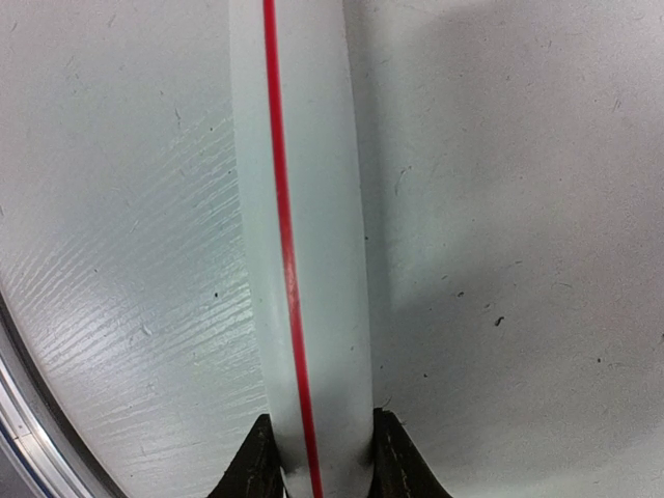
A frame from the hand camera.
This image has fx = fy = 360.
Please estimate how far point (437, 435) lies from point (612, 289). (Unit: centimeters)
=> I'd say 7 centimeters.
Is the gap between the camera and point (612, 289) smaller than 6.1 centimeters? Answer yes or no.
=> No.
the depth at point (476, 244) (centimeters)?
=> Point (476, 244) sits about 9 centimeters away.
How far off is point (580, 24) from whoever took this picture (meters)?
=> It's roughly 0.07 meters from the lens.
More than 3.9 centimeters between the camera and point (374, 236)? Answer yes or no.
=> Yes.
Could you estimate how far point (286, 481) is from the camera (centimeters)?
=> The depth is 8 centimeters.
